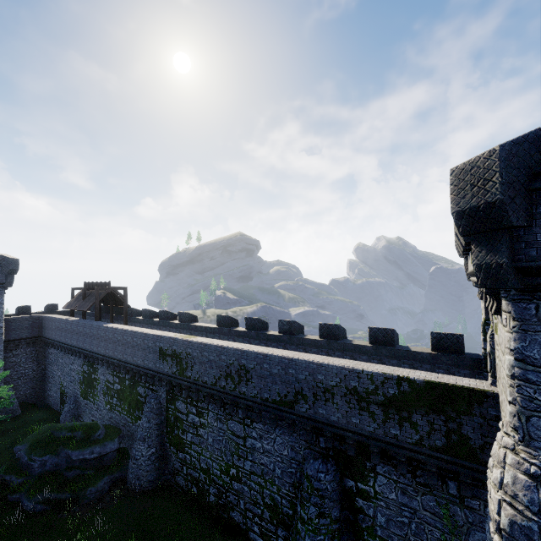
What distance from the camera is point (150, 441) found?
18812 millimetres

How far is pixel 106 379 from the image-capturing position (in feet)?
80.1

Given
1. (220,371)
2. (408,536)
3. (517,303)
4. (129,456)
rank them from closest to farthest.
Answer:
(517,303), (408,536), (220,371), (129,456)

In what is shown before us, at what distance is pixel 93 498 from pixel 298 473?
14184mm

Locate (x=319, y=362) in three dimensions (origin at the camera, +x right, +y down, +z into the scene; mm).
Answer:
(2218, 4114, 12133)

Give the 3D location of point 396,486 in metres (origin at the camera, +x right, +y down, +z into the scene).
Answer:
(4.97, 8.55, 10.70)

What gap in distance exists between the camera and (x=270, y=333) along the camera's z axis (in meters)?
18.6

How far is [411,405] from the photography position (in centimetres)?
1001

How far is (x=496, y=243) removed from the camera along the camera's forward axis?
632 centimetres

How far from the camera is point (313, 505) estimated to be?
11531 millimetres

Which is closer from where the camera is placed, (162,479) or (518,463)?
(518,463)

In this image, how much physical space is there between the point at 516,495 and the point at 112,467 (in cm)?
2309

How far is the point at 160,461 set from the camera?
748 inches

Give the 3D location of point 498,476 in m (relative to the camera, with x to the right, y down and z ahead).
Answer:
(5.61, 5.07, 6.66)

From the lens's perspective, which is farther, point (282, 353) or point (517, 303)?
point (282, 353)

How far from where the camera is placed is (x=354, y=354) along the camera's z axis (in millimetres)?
15219

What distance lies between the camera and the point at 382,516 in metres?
11.0

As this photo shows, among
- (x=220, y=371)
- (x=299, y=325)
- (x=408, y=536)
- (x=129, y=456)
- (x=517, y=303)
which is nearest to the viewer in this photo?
(x=517, y=303)

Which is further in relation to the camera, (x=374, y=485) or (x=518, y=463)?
(x=374, y=485)

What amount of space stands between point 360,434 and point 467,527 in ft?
13.8

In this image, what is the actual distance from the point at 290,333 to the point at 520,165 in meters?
14.3

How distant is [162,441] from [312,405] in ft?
43.8

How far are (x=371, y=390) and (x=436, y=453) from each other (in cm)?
276
